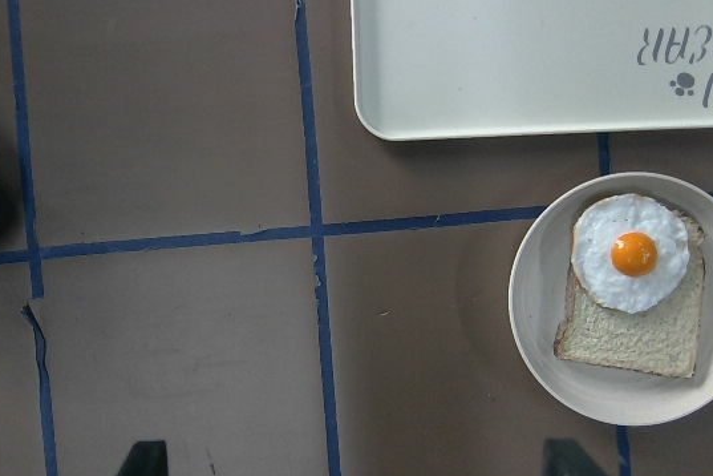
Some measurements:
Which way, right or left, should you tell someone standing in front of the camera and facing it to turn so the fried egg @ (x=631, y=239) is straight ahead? Left
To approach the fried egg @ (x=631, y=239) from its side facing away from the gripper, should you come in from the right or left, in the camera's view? Right
